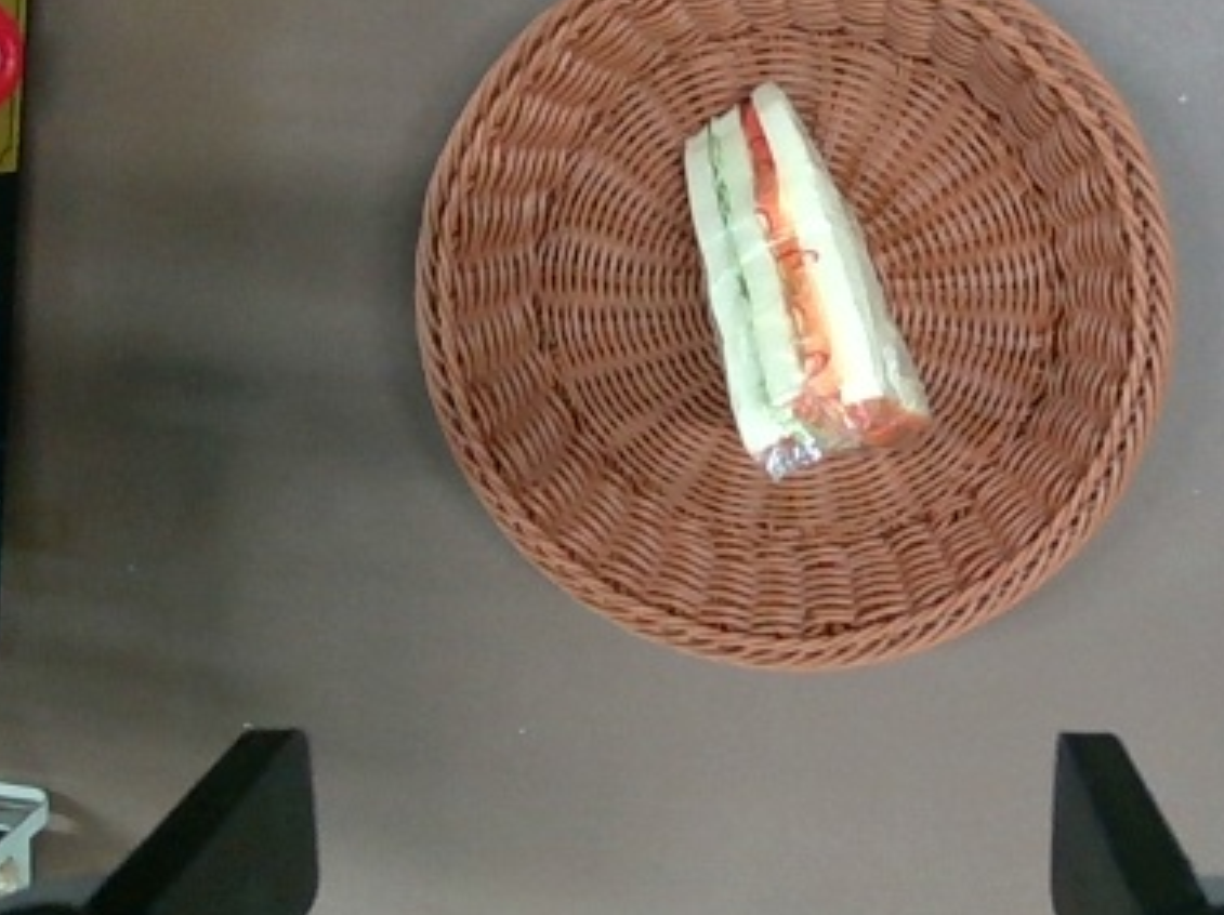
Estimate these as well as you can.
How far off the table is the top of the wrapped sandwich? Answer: about 13.3 cm
